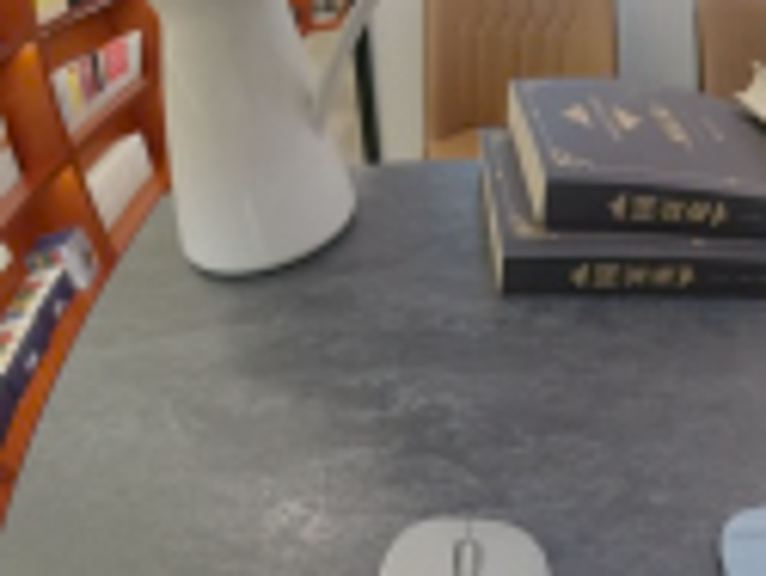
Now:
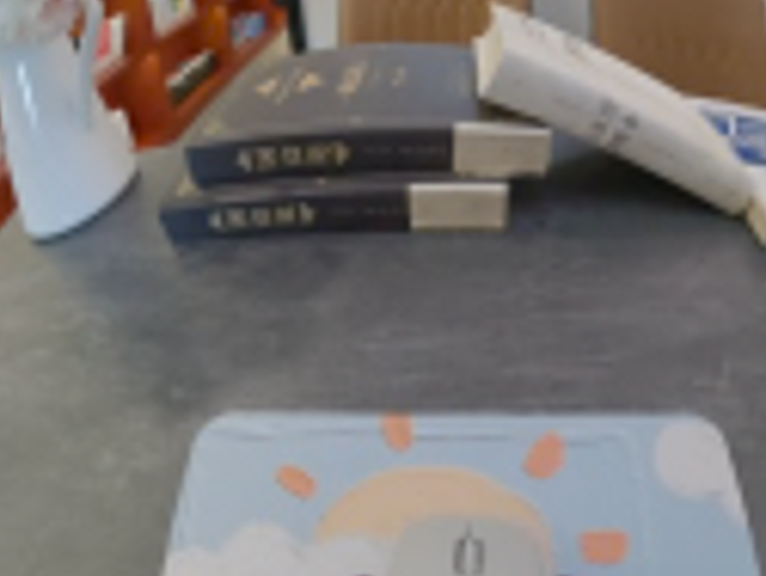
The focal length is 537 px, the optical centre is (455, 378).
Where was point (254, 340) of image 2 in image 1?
[708, 426]
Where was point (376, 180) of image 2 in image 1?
[748, 247]
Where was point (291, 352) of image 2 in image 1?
[753, 437]
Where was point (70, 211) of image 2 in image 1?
[291, 242]
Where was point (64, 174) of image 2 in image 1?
[284, 189]
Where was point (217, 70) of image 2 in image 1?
hidden
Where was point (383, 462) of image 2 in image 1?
out of view
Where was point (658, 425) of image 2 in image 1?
out of view
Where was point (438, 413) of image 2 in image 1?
out of view
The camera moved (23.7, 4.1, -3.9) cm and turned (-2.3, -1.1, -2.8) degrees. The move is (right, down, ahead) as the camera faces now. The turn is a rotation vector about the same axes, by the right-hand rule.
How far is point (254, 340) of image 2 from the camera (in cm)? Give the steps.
Match in image 1: (708, 426)
Lens distortion: too large to triangulate
Estimated depth ≈ 27.8 cm
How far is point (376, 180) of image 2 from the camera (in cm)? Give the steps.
Match in image 1: (748, 247)
Lens distortion: too large to triangulate
Estimated depth ≈ 31.7 cm
